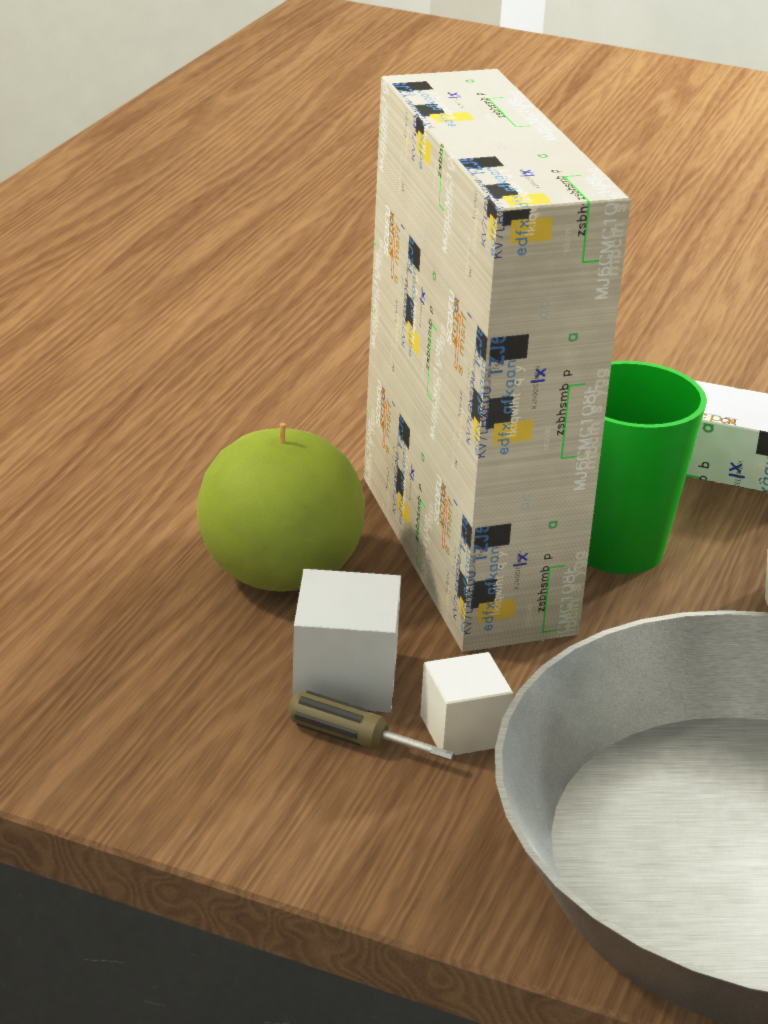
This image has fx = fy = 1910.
Of point (x=741, y=345) and the block located at (x=464, y=702), the one sitting further away is point (x=741, y=345).
Point (x=573, y=357) is at a depth of 33.2 inches.
Of point (x=291, y=412) and the cup located at (x=642, y=464), the one sitting further away is point (x=291, y=412).
By my estimate, the screwdriver located at (x=350, y=723) is 33.3 inches from the camera.
The camera is separated from point (x=378, y=523) by 39.8 inches.
